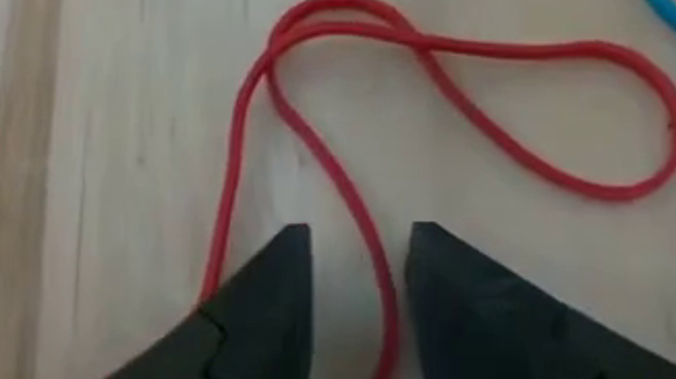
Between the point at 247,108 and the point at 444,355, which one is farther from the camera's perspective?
the point at 247,108

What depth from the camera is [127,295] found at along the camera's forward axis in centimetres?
10.1

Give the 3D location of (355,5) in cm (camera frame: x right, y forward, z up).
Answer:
(0.3, 11.9, 3.3)

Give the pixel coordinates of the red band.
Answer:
(463, 98)

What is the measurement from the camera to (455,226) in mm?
110

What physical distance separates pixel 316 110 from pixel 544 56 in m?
0.041

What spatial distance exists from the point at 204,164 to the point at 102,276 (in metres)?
0.024

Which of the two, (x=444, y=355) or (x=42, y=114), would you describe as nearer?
(x=444, y=355)

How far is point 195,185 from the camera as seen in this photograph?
109 mm

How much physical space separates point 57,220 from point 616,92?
95 mm

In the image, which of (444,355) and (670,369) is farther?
(444,355)

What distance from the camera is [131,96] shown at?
113mm

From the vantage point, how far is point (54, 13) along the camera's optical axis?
116mm

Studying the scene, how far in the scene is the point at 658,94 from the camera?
11.7 centimetres

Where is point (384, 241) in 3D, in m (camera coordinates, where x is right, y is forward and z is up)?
(0.007, 0.109, -0.008)

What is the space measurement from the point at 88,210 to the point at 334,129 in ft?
0.138

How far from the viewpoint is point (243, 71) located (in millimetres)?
115

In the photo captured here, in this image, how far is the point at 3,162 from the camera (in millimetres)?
106
